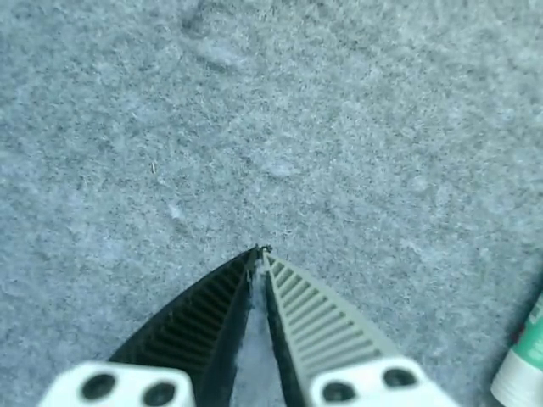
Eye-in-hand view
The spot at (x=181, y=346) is 7 centimetres above the work surface.
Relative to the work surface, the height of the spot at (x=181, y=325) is 6 centimetres.
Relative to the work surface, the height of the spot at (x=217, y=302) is 5 centimetres.
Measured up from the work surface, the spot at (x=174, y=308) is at 5 centimetres.
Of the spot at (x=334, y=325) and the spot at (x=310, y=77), the spot at (x=334, y=325) is higher.
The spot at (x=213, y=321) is 6 centimetres above the work surface.
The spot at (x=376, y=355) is 7 centimetres above the work surface.
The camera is 15 centimetres above the work surface.
